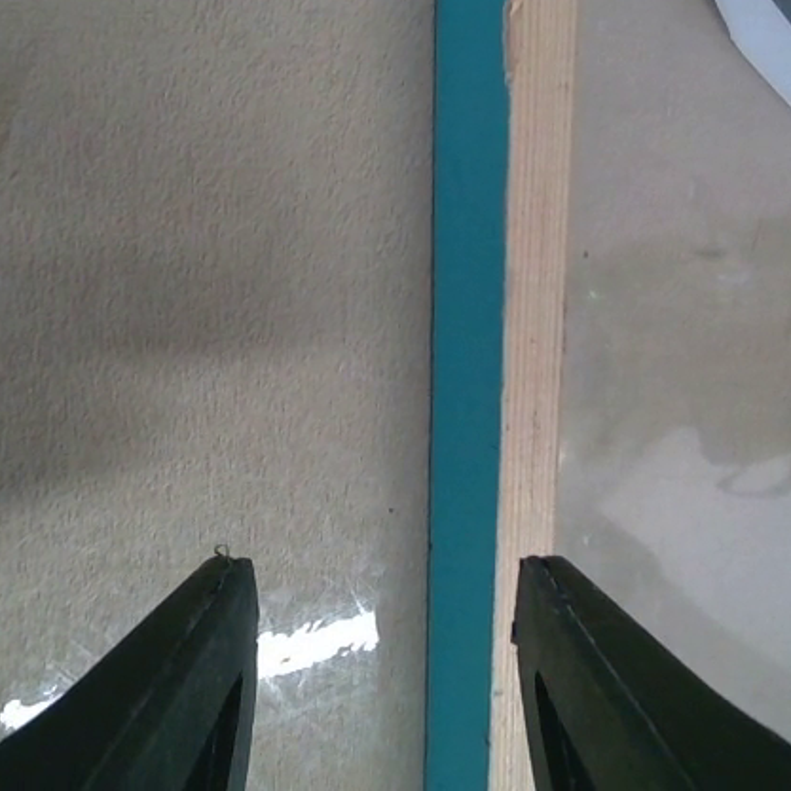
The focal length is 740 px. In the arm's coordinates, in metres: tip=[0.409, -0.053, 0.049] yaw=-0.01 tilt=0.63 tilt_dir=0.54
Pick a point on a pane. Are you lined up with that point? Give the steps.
Pane: pixel (772, 459)
Where the gripper would land if lowered straight down: (275, 515)
Offset right in the image ~ 0.147 m
Offset up in the image ~ -0.016 m (measured in the arm's xy plane; from this camera angle, the point appears above the landing spot)
Image right, in the arm's axes = (cos(yaw), sin(yaw)) = (cos(-0.01), sin(-0.01)) = (1.000, -0.010)
Image up, in the arm's axes = (-sin(yaw), cos(yaw)) = (0.010, 1.000)
Move = offset right * image right + offset up * image up = 0.147 * (1.000, -0.010) + (-0.016) * (0.010, 1.000) = (0.147, -0.017) m
Target = tip + move = (0.409, -0.053) + (0.147, -0.017) = (0.556, -0.070) m
Distance to move = sqrt(0.147**2 + (-0.017)**2) = 0.148 m
Lined up (within 0.02 m)? 0.148 >= 0.02, so no
